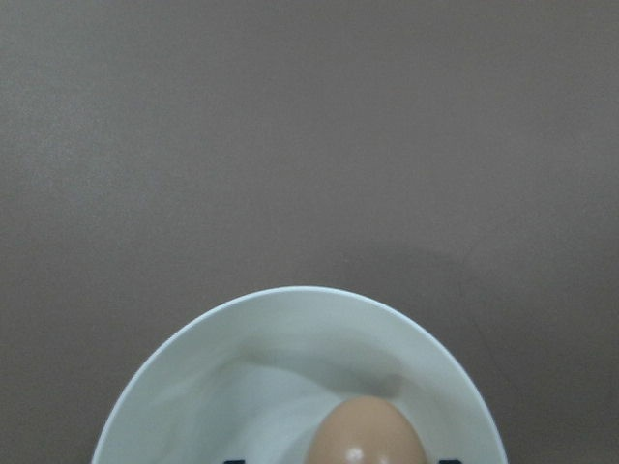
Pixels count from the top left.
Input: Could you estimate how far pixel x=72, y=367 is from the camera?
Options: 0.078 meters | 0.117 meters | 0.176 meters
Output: 0.176 meters
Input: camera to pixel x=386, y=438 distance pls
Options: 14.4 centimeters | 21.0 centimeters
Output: 14.4 centimeters
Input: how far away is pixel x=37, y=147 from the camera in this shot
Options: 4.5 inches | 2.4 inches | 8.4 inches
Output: 8.4 inches
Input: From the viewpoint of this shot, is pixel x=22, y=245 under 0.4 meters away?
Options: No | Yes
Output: Yes
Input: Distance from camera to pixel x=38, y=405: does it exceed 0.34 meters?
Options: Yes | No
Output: No
